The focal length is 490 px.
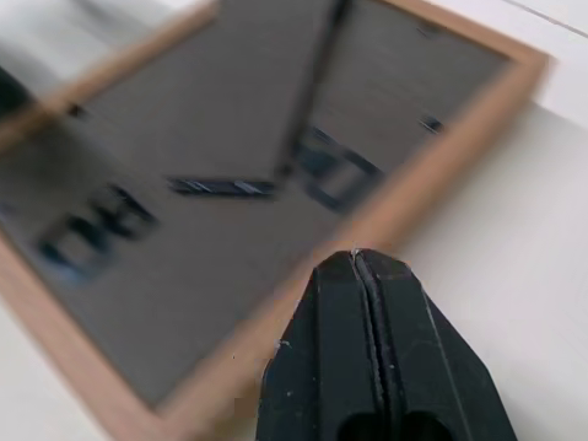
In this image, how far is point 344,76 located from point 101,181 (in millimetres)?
82

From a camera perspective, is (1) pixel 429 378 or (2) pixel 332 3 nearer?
(1) pixel 429 378

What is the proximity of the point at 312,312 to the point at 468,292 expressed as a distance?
0.076 metres

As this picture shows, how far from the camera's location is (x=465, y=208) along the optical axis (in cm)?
15.2

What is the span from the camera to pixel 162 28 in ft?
0.579

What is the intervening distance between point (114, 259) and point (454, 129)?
0.101 metres

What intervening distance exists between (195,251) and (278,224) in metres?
0.022

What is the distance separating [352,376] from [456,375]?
14mm

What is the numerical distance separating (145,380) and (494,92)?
12.7 centimetres

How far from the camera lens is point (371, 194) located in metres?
0.130

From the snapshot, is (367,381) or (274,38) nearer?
(367,381)

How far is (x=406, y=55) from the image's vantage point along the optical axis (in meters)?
0.160

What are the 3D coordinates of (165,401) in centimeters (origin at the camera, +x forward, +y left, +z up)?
(10.4, 2.7, -3.9)

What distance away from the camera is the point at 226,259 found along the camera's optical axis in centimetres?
12.3

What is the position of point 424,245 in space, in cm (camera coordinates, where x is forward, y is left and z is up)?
(14.6, -4.0, -0.7)

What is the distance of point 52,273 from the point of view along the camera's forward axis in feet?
0.407

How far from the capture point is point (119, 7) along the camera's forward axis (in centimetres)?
22.9

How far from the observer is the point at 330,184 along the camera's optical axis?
0.437ft

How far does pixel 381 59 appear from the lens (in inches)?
6.30

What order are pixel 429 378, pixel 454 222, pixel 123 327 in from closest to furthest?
1. pixel 429 378
2. pixel 123 327
3. pixel 454 222

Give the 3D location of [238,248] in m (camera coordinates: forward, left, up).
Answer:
(0.124, 0.014, -0.007)

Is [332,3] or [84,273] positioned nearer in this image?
[84,273]

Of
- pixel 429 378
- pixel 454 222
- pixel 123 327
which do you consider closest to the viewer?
pixel 429 378
